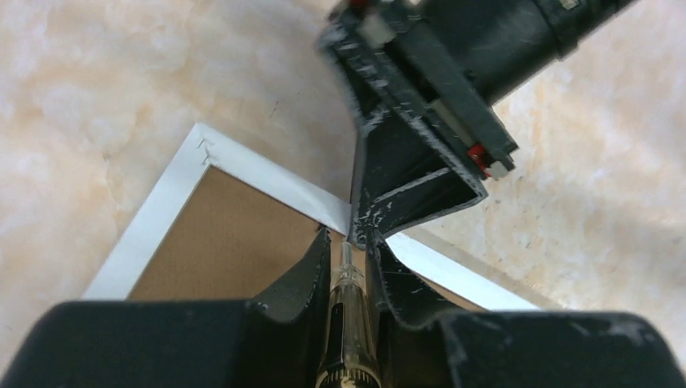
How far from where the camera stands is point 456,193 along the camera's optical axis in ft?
0.56

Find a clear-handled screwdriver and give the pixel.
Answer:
(350,325)

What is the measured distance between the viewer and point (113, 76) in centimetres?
21.6

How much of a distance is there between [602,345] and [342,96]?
231 millimetres

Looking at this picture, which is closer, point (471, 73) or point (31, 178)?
point (471, 73)

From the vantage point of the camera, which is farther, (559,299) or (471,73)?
(559,299)

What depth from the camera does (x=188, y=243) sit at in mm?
193

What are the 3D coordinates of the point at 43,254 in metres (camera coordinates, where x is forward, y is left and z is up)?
(0.196, 0.161, -0.032)

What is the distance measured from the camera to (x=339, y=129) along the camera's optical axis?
0.24 metres

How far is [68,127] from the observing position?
20.7 centimetres

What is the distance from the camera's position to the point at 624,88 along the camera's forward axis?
0.31 meters

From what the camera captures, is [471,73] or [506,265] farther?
[506,265]

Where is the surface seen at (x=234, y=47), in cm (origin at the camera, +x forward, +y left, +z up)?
(23.5, 7.1, 9.5)

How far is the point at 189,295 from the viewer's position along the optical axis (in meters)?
0.19

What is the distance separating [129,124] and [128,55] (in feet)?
0.14

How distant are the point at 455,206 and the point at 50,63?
240mm

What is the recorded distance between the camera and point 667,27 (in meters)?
0.33

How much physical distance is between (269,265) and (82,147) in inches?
5.00
